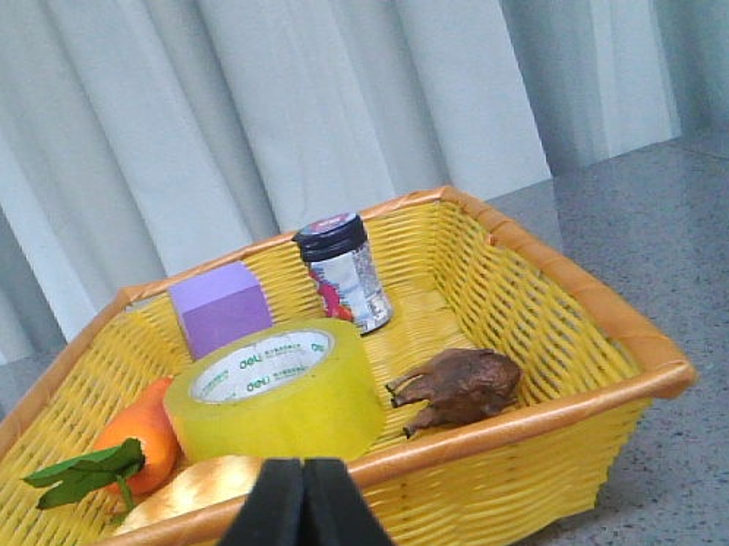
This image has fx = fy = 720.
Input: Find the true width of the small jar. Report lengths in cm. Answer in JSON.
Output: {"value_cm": 4.1}
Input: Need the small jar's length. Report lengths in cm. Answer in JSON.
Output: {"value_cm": 8.1}
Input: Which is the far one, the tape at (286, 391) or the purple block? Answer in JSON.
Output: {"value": "purple block"}
